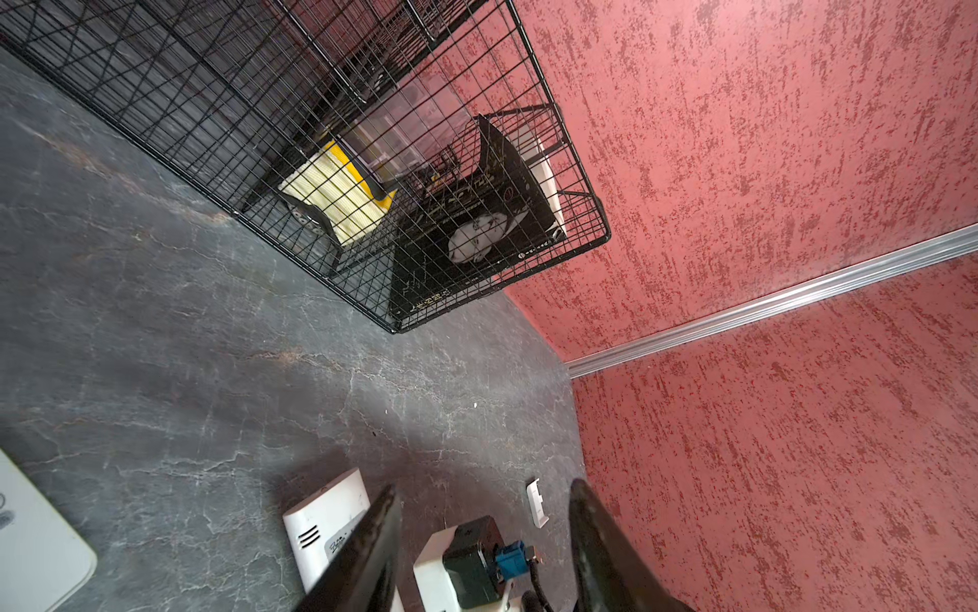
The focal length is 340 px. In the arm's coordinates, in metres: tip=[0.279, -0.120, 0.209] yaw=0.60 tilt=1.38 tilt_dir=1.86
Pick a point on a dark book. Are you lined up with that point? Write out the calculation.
Dark book: pixel (465, 227)
Going straight down, the gripper lands at: (144, 569)
Offset right in the image ≈ 0.097 m
Offset up in the image ≈ 0.291 m
Image right, in the arm's axes = (cos(yaw), sin(yaw)) = (cos(0.60), sin(0.60)) = (0.825, 0.565)
Image up, in the arm's axes = (-sin(yaw), cos(yaw)) = (-0.565, 0.825)
Move = offset right × image right + offset up × image up = 0.097 × (0.825, 0.565) + 0.291 × (-0.565, 0.825) = (-0.084, 0.295) m
New position = tip + move = (0.279, -0.120) + (-0.084, 0.295) = (0.195, 0.175) m
Distance to move = √((-0.084)² + 0.295²) = 0.307 m
Lined up (within 0.02 m)? 0.307 ≥ 0.02, so no
